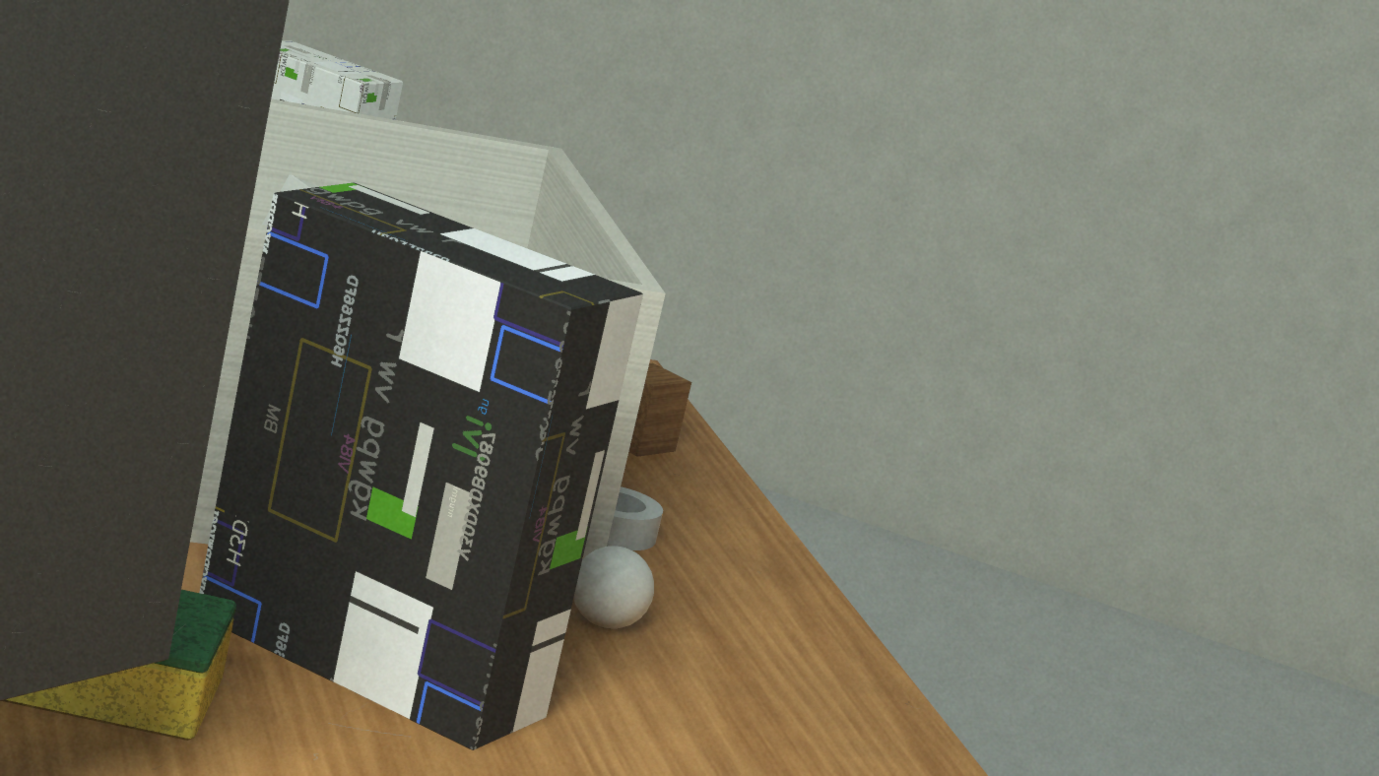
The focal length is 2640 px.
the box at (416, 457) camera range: 3.9 feet
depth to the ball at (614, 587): 4.4 feet
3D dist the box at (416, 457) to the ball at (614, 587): 0.6 feet
